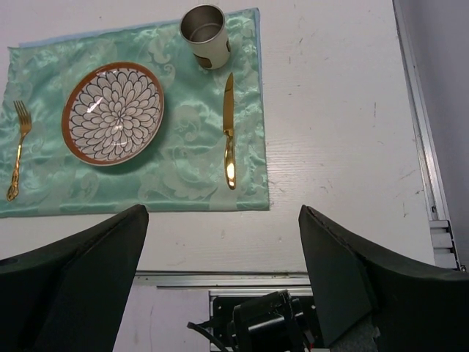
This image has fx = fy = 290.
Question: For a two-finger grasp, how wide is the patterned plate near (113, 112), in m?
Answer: roughly 0.205 m

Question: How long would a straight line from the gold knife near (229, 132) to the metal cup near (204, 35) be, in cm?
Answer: Somewhere around 18.1 cm.

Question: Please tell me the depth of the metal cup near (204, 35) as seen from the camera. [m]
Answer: That's 0.511 m.

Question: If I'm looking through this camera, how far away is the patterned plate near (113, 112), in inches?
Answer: Somewhere near 21.7 in.

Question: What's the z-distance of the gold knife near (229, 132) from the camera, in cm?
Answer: The gold knife near (229, 132) sits about 50.4 cm away.

